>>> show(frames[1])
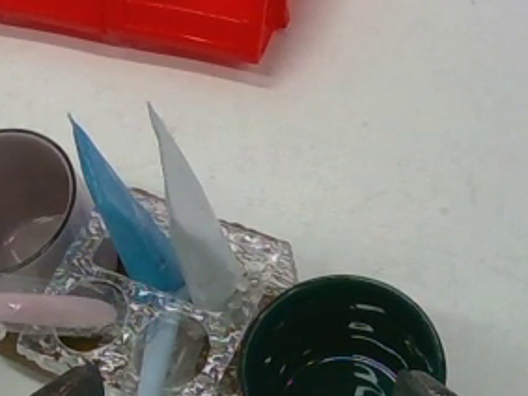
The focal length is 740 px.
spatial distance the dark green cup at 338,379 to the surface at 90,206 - 6.3 inches
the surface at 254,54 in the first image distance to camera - 20.5 inches
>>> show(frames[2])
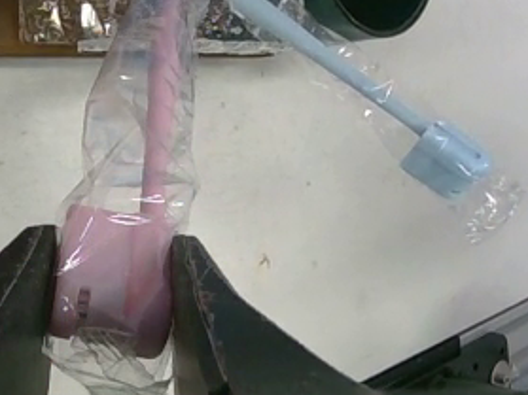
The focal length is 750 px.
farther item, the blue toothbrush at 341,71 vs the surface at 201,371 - The blue toothbrush at 341,71
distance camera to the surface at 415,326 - 23.1 inches
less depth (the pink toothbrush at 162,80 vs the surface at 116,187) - The surface at 116,187
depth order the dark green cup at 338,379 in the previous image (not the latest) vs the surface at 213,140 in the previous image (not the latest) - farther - The surface at 213,140 in the previous image (not the latest)
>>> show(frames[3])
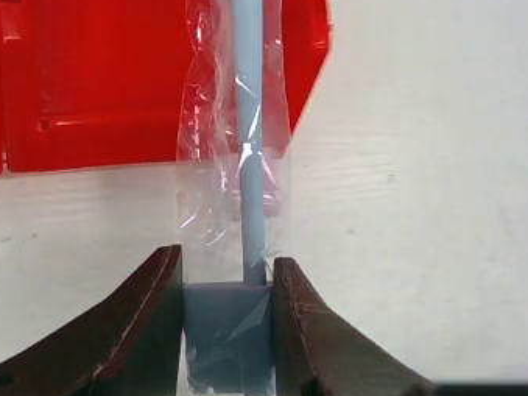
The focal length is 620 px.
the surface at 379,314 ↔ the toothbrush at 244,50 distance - 8.9 inches
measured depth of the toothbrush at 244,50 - 5.5 inches
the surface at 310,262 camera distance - 12.5 inches
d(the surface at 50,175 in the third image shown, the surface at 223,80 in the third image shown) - 6.1 inches
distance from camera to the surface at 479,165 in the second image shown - 11.7 inches
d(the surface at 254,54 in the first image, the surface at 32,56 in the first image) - 7.3 inches
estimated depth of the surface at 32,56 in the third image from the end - 23.1 inches
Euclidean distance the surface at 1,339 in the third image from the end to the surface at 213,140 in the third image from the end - 7.7 inches
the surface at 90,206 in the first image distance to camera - 15.1 inches
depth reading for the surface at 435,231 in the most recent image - 13.7 inches
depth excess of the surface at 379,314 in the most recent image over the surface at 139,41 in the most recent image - 2.2 inches
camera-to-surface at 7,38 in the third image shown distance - 7.4 inches
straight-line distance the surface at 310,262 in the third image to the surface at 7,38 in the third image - 7.3 inches
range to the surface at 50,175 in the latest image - 10.6 inches
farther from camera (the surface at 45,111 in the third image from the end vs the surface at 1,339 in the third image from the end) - The surface at 45,111 in the third image from the end
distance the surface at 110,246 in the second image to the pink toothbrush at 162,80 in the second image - 2.3 inches
